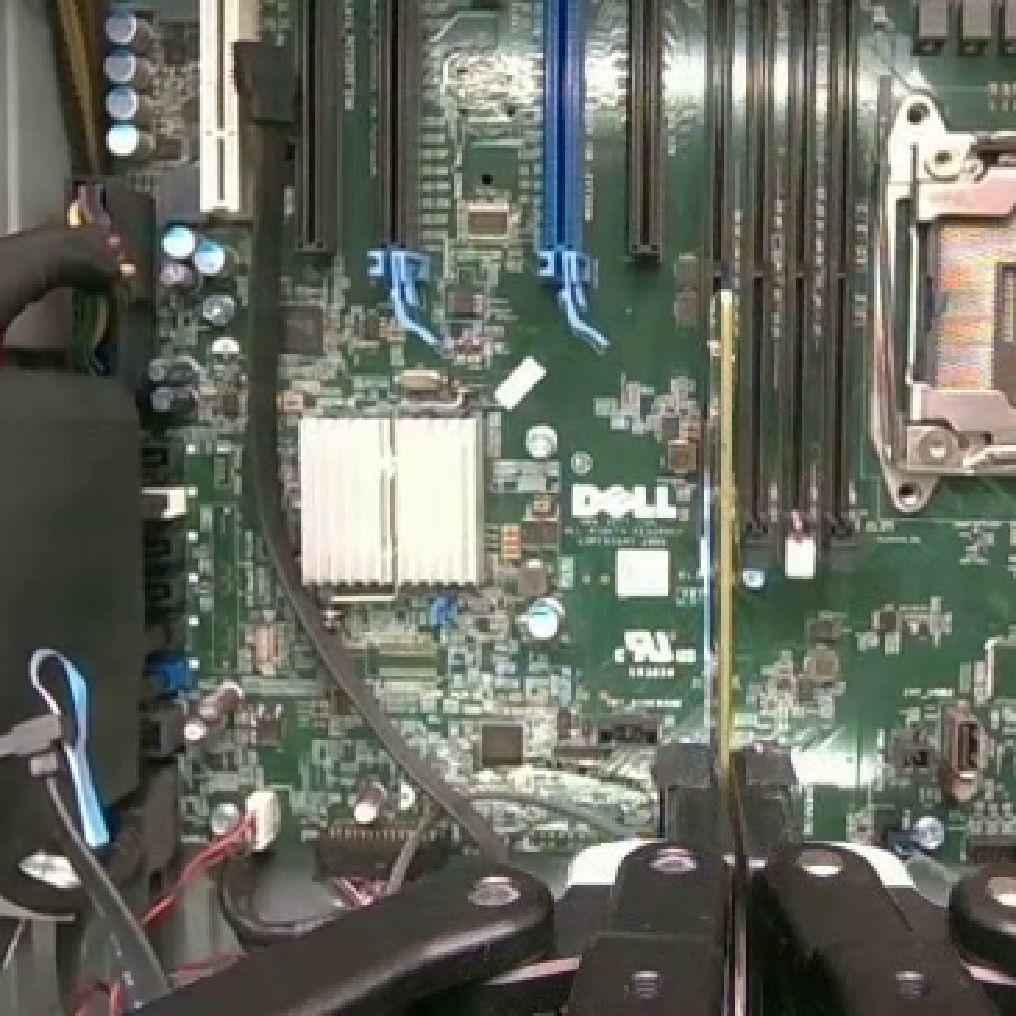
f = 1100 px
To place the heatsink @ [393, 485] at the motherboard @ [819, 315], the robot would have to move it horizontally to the right in the image.
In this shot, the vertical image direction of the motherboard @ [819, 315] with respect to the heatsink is up.
